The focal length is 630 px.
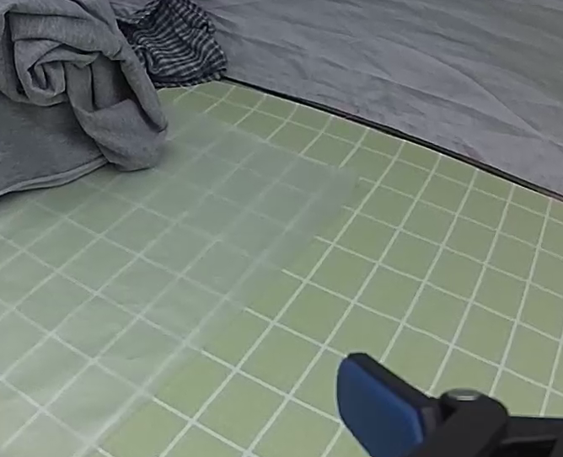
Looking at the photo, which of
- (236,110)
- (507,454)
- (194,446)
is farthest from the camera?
(236,110)

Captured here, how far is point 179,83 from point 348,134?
0.19 meters

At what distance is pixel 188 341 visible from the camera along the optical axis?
39.1 cm

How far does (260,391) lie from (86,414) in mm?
104

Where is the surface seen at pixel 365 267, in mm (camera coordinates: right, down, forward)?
(62, 28, 458)

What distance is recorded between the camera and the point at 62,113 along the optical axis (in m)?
0.47

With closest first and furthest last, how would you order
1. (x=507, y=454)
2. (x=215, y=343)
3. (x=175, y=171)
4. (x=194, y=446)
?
(x=507, y=454) < (x=194, y=446) < (x=215, y=343) < (x=175, y=171)

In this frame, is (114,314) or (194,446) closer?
(194,446)

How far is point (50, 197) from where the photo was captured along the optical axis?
1.600 ft

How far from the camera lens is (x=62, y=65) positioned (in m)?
0.44

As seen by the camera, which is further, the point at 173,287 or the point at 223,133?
the point at 223,133

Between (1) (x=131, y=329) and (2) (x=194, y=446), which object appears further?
(1) (x=131, y=329)

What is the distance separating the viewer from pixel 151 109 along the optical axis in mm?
518

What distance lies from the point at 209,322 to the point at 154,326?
3.6 centimetres

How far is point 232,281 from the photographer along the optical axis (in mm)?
435

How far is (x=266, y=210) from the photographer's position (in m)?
0.50

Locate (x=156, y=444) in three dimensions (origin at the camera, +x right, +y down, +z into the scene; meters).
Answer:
(-0.067, 0.122, 0.333)

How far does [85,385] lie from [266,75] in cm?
39.5

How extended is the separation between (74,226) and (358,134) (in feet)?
0.92

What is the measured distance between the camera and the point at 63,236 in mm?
453

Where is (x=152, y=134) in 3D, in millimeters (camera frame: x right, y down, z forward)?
(-110, -81, 529)

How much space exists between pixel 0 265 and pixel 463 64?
0.44m

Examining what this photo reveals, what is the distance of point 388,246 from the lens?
478 mm
